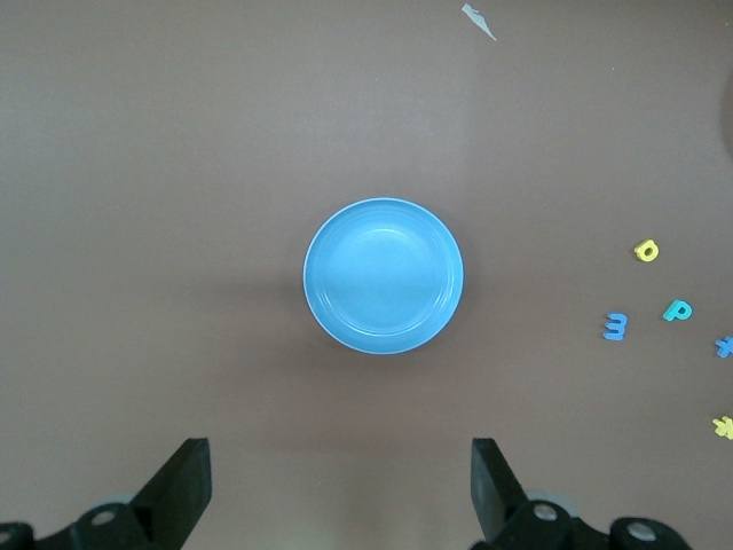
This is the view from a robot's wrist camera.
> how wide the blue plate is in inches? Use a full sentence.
From the image, the width of the blue plate is estimated at 7.7 inches.
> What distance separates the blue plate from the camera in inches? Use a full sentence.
The range from the camera to the blue plate is 22.2 inches.
